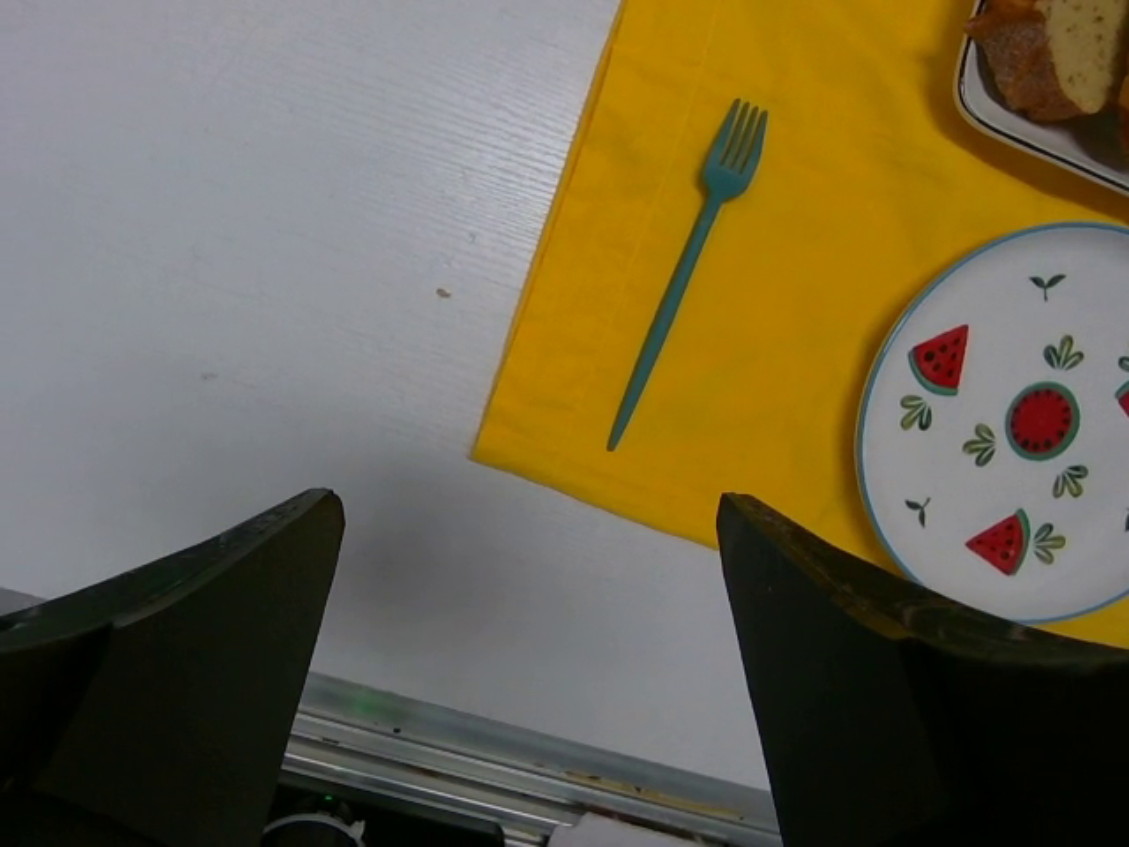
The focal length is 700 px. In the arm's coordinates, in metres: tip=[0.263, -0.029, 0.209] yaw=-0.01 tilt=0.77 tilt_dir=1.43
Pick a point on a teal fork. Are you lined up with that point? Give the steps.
Teal fork: at (738, 145)
Going straight down, the gripper lands at: (496, 417)
Error right in the picture ≈ 0.113 m
Error up in the picture ≈ 0.128 m
Picture right, in the arm's axes = (cos(yaw), sin(yaw)) = (cos(-0.01), sin(-0.01)) = (1.000, -0.010)
Picture up, in the arm's axes = (-sin(yaw), cos(yaw)) = (0.010, 1.000)
Move = error right × picture right + error up × picture up = 0.113 × (1.000, -0.010) + 0.128 × (0.010, 1.000) = (0.114, 0.127) m
New position = tip + move = (0.263, -0.029) + (0.114, 0.127) = (0.377, 0.098) m
Length of the move = √(0.114² + 0.127²) = 0.171 m
Lined up (within 0.02 m)? 0.171 ≥ 0.02, so no
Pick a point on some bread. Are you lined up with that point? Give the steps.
Bread: at (1055, 52)
Going straight down, the gripper lands at: (496, 417)
Error right in the picture ≈ 0.235 m
Error up in the picture ≈ 0.158 m
Picture right, in the arm's axes = (cos(yaw), sin(yaw)) = (cos(-0.01), sin(-0.01)) = (1.000, -0.010)
Picture up, in the arm's axes = (-sin(yaw), cos(yaw)) = (0.010, 1.000)
Move = error right × picture right + error up × picture up = 0.235 × (1.000, -0.010) + 0.158 × (0.010, 1.000) = (0.237, 0.156) m
New position = tip + move = (0.263, -0.029) + (0.237, 0.156) = (0.500, 0.127) m
Length of the move = √(0.237² + 0.156²) = 0.284 m
Lined up (within 0.02 m)? 0.284 ≥ 0.02, so no
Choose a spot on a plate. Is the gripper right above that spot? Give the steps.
Plate: at (994, 442)
Going straight down, the gripper lands at: (496, 417)
Error right in the picture ≈ 0.257 m
Error up in the picture ≈ -0.015 m
Picture right, in the arm's axes = (cos(yaw), sin(yaw)) = (cos(-0.01), sin(-0.01)) = (1.000, -0.010)
Picture up, in the arm's axes = (-sin(yaw), cos(yaw)) = (0.010, 1.000)
Move = error right × picture right + error up × picture up = 0.257 × (1.000, -0.010) + (-0.015) × (0.010, 1.000) = (0.257, -0.018) m
New position = tip + move = (0.263, -0.029) + (0.257, -0.018) = (0.520, -0.047) m
Length of the move = √(0.257² + (-0.018)²) = 0.258 m
Lined up (within 0.02 m)? 0.258 ≥ 0.02, so no
